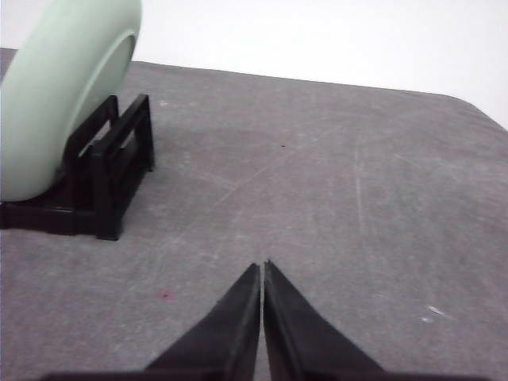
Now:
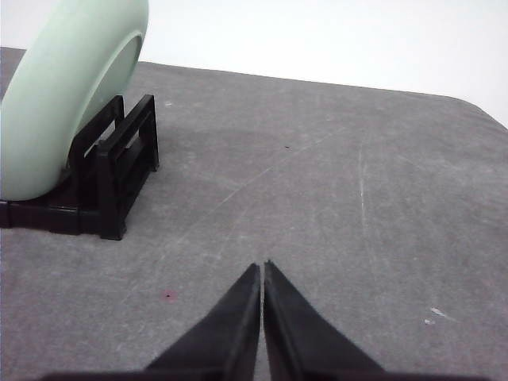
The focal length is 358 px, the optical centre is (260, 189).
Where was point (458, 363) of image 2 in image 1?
[456, 360]
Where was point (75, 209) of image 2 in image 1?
[71, 210]
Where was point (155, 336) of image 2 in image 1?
[152, 336]
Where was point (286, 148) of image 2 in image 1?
[282, 147]
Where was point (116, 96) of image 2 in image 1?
[110, 96]
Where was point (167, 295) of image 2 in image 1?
[165, 295]
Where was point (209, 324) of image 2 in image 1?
on the gripper
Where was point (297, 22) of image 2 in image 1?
[292, 21]
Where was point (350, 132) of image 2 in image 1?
[346, 130]
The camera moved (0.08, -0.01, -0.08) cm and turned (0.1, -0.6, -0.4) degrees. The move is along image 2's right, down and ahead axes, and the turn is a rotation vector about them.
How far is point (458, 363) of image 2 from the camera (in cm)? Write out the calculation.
Same point in image 1: (456, 360)
Lens distortion: small
With the camera's turn undone = (456, 360) rotated by (-0.1, 0.6, 0.4) degrees = (460, 363)
Parallax in x = 460 − 458 = 2 px, too small to triangulate
Depth by eye ≈ 23.1 cm
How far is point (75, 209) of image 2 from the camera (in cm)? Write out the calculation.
Same point in image 1: (71, 210)
Lens distortion: small
With the camera's turn undone = (71, 210) rotated by (-0.1, 0.6, 0.4) degrees = (76, 209)
Parallax in x = 76 − 75 = 1 px, too small to triangulate
Depth by eye ≈ 27.7 cm
